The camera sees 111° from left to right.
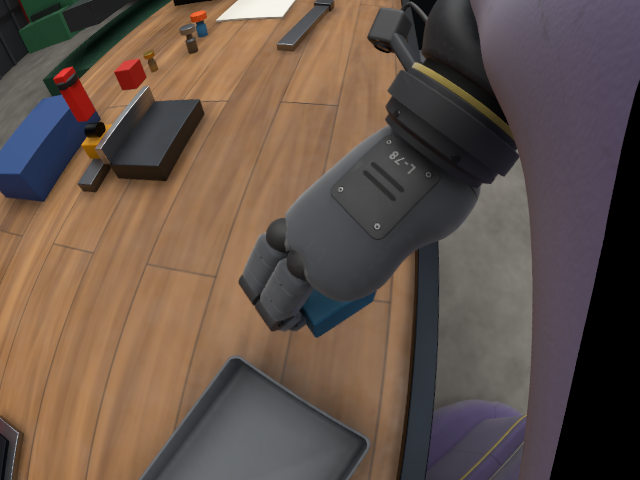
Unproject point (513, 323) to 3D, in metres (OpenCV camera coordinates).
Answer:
(0.793, 0.342, 1.169)

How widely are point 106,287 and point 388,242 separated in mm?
384

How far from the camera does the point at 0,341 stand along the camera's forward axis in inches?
12.37

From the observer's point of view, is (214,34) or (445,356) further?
(445,356)

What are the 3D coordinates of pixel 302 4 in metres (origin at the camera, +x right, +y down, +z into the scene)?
(-0.053, -0.708, 0.820)

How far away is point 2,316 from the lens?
1.099 ft

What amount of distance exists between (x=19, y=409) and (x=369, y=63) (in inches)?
33.19

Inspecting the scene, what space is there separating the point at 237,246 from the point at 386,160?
28.6cm

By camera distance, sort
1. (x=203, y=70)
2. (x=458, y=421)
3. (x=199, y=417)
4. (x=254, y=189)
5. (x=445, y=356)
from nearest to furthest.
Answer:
(x=199, y=417) → (x=254, y=189) → (x=203, y=70) → (x=458, y=421) → (x=445, y=356)

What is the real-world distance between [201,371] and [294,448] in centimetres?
12.4

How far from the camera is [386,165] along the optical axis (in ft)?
0.451

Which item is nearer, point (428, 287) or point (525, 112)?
point (525, 112)

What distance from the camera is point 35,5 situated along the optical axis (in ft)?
4.716

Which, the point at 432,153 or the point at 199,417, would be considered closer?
the point at 432,153

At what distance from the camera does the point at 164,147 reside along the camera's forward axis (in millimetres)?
441

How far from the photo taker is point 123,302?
353mm

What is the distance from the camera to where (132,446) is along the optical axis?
265 millimetres

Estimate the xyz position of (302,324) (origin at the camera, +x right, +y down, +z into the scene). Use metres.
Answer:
(-0.011, 0.055, 0.212)

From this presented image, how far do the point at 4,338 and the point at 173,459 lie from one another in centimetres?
33.6

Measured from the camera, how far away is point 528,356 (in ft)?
3.581

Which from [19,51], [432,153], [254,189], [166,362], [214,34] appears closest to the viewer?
[432,153]

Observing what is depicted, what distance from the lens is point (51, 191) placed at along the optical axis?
45.9 cm
